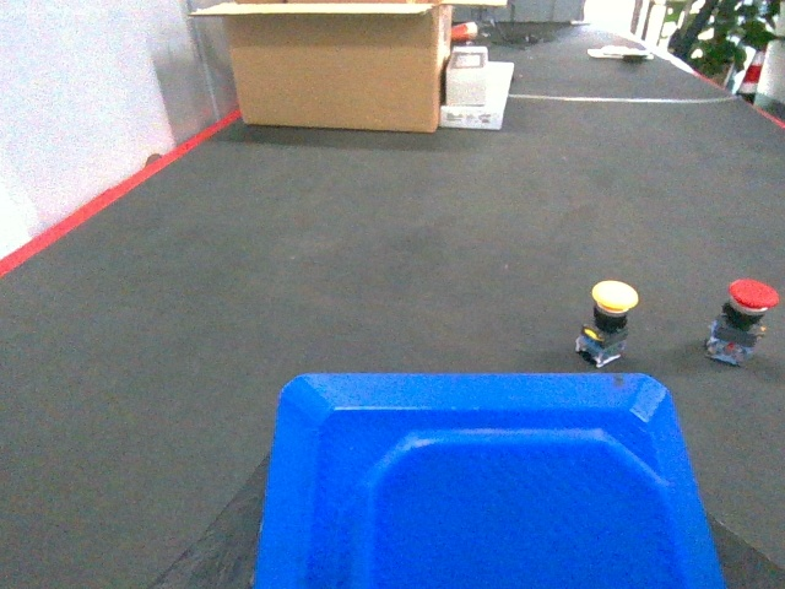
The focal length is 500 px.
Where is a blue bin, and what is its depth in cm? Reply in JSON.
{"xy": [418, 481], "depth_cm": 6.1}
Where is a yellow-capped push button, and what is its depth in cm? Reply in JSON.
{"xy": [615, 297], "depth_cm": 44.0}
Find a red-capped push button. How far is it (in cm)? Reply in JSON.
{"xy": [751, 293], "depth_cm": 44.2}
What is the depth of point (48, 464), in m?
0.404
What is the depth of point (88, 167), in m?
0.842
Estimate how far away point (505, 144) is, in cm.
102.7
